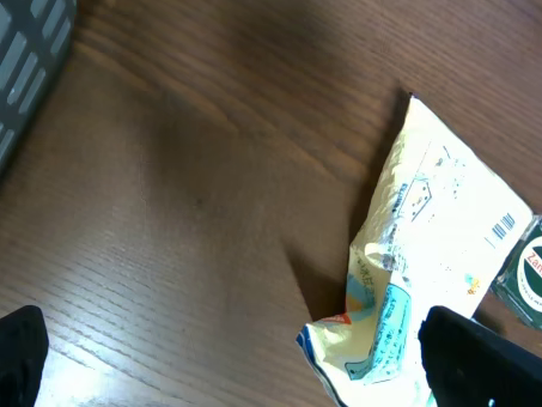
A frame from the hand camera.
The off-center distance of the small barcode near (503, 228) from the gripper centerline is 0.19 m right.
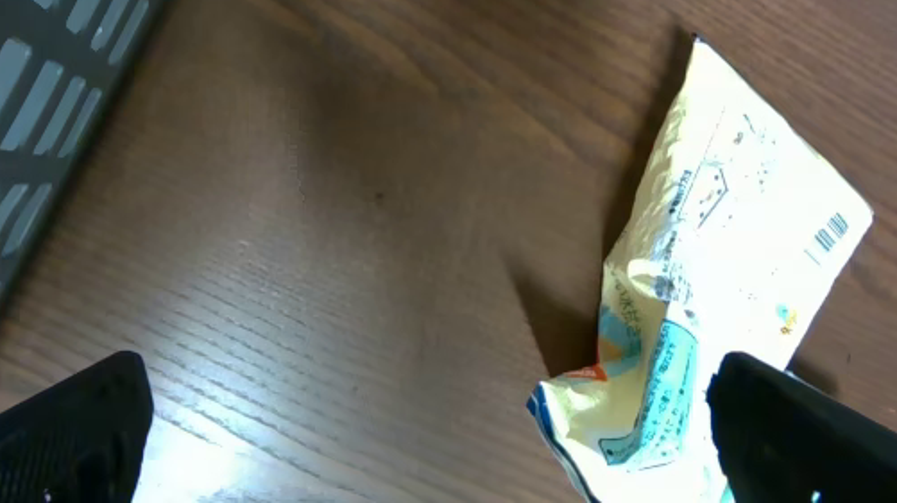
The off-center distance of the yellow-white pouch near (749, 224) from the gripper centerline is 0.14 m right.
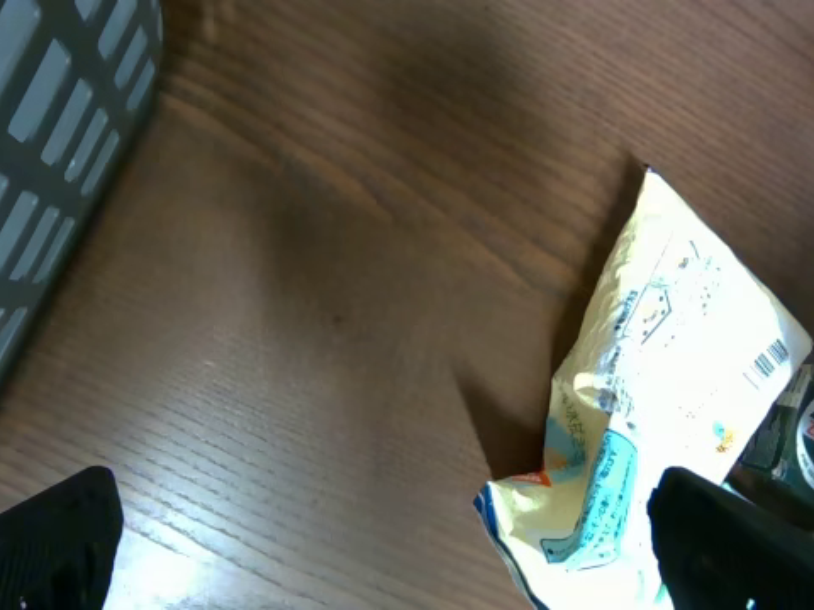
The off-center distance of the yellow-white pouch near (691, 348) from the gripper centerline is 0.14 m right.
